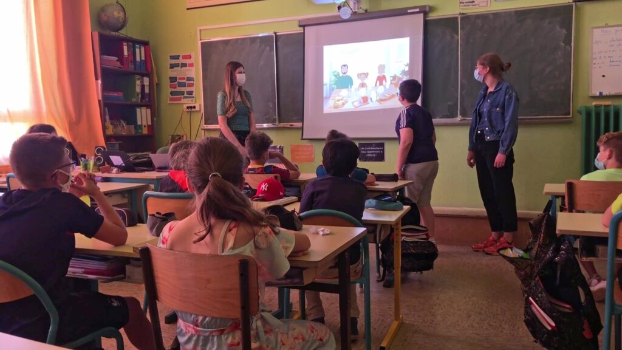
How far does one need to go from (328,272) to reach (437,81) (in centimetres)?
303

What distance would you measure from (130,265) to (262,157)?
1669mm

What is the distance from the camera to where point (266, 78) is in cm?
562

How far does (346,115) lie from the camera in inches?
209

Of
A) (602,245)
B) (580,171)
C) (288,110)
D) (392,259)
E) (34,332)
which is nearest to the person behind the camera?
(34,332)

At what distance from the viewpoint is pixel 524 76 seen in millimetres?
4504

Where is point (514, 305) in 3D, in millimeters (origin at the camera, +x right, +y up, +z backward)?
(1241, -799, -3084)

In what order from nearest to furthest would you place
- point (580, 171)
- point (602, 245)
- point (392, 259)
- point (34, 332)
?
point (34, 332)
point (602, 245)
point (392, 259)
point (580, 171)

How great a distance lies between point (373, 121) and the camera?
5.18 metres

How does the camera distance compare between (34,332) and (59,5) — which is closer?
(34,332)

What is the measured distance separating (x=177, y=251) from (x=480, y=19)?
409cm

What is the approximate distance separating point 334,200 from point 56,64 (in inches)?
155

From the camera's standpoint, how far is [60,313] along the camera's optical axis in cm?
169

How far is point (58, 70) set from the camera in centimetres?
509

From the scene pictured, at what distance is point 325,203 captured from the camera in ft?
8.09

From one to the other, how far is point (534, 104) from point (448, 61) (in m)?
0.87

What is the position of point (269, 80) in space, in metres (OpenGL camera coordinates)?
(-0.46, 1.05, -5.61)

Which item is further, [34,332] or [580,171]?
[580,171]

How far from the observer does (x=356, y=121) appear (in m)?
5.27

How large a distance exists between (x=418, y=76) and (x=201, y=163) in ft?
12.2

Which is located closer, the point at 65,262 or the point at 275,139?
the point at 65,262

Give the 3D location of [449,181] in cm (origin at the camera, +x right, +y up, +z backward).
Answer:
(135, -6, -495)

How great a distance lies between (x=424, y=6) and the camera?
478cm
